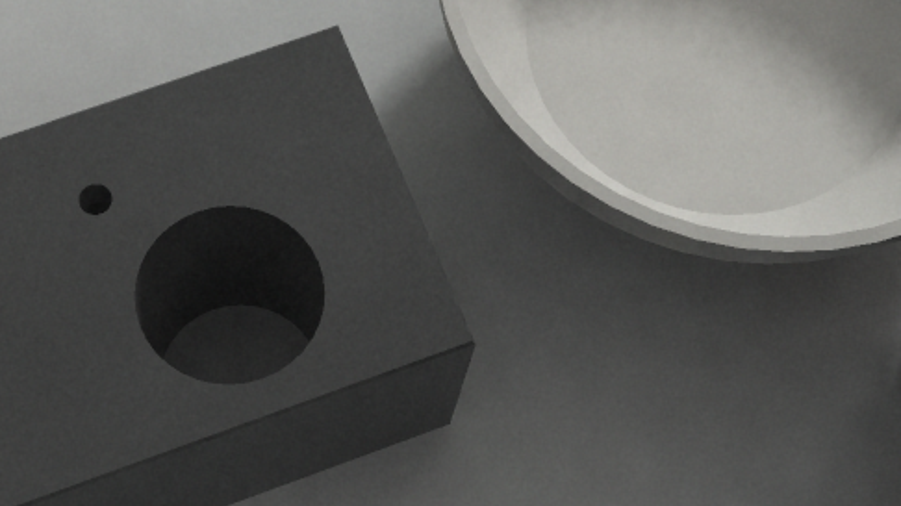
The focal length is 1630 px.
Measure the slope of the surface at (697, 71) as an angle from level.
About 0 degrees.

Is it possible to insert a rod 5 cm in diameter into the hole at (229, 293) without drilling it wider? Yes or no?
No.

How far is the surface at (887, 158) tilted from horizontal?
About 45 degrees.

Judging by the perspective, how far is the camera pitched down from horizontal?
About 68 degrees.

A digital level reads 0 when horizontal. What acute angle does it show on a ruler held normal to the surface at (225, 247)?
About 0 degrees.

